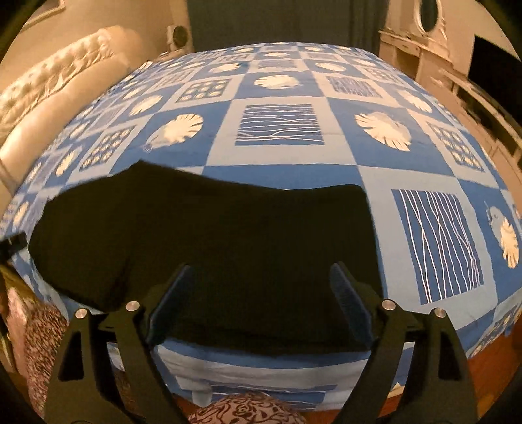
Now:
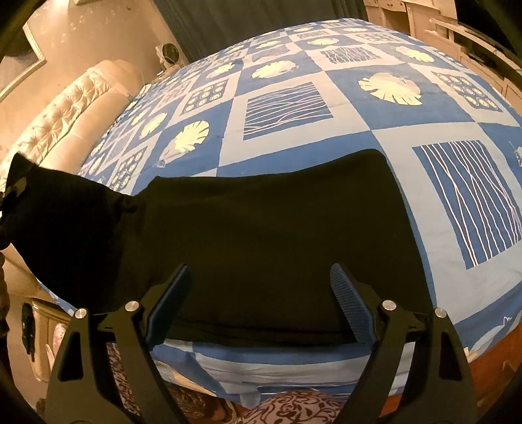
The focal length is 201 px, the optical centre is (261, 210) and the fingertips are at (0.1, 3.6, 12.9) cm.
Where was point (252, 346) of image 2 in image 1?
[225, 347]
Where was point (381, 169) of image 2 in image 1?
[360, 204]
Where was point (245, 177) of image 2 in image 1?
[231, 183]
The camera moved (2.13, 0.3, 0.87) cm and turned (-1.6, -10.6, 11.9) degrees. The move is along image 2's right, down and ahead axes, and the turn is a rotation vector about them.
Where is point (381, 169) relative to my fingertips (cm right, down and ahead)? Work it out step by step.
In image 1: (360, 204)
Lens distortion: too large to triangulate
Depth ~ 16.5 cm
Right of the camera ~ 11.4 cm
Down from the camera ~ -4.0 cm
Offset = (right, down, depth) - fingertips = (11.4, -4.0, 16.5) - (0.1, 3.6, 12.9) = (11.3, -7.6, 3.6) cm
Is that point where the fingertips would close? no
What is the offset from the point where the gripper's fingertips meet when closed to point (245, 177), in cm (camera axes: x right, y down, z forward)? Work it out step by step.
In image 1: (231, 183)
Lens distortion: small
Without the rotation = (231, 183) rotated by (1.6, 10.6, -11.9) degrees = (263, 181)
Disparity in x = 263 - 245 = 18 px
Pixels from centre = 263 - 261 = 2 px
Depth = (focal length * move right - pixels from centre * move ahead) / disparity = (201 * 2.13 - 2 * 0.87) / 18 = (428.13 - 1.74) / 18 = 426.39 / 18 = 23.7 cm
Right of the camera = (x - centre x) * depth / focal length = (245 - 261) * 23.7 / 201 = -1.9 cm
Down from the camera = (y - centre y) * depth / focal length = (177 - 210) * 23.7 / 201 = -3.9 cm
Offset = (right, down, depth) - fingertips = (-1.9, -3.9, 23.7) - (0.1, 3.6, 12.9) = (-2.0, -7.5, 10.8) cm
Is that point where the fingertips would close? no
